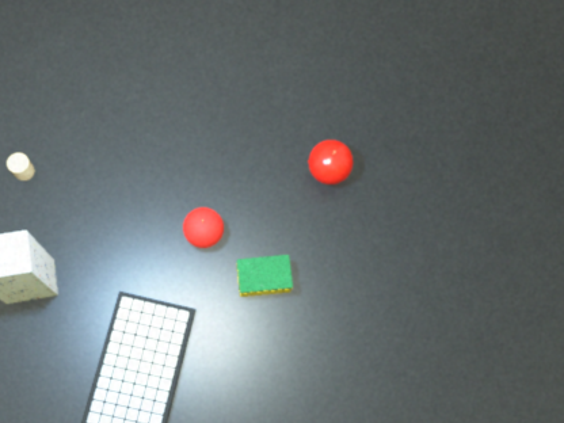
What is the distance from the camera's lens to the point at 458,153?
128.2 cm

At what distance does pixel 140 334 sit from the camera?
3.664 feet

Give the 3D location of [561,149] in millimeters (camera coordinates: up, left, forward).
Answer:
(112, -515, 1301)

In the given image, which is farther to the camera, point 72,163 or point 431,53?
point 431,53

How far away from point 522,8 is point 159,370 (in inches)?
38.18

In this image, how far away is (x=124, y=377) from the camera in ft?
3.594

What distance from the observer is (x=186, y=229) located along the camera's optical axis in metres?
1.146

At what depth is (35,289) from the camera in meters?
1.084

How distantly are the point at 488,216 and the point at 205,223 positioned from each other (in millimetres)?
505

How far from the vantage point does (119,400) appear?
1081 millimetres

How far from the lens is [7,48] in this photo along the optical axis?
4.204ft

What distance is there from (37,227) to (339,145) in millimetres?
530

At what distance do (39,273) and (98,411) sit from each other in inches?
9.28

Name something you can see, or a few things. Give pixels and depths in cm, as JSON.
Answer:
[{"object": "cylinder", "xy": [21, 167], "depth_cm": 117.2}, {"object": "sponge", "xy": [265, 275], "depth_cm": 114.2}, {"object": "box", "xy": [12, 267], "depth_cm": 98.7}]

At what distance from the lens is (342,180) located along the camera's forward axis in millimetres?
1215

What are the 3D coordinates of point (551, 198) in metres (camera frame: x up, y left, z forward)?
(0.023, -0.485, 1.268)
